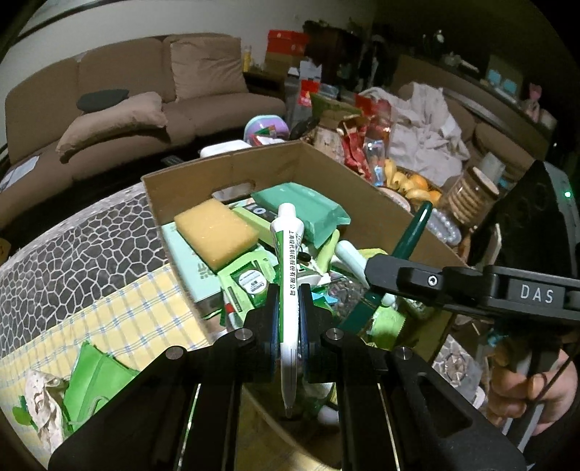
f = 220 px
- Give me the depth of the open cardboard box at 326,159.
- 349 millimetres
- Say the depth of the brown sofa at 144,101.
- 715 millimetres
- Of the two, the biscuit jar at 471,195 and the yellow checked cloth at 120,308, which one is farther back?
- the biscuit jar
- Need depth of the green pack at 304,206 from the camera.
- 320 millimetres
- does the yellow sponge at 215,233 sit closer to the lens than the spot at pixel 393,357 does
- nope
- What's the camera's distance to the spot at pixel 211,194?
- 327 millimetres
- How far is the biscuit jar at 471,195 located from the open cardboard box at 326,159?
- 315 millimetres
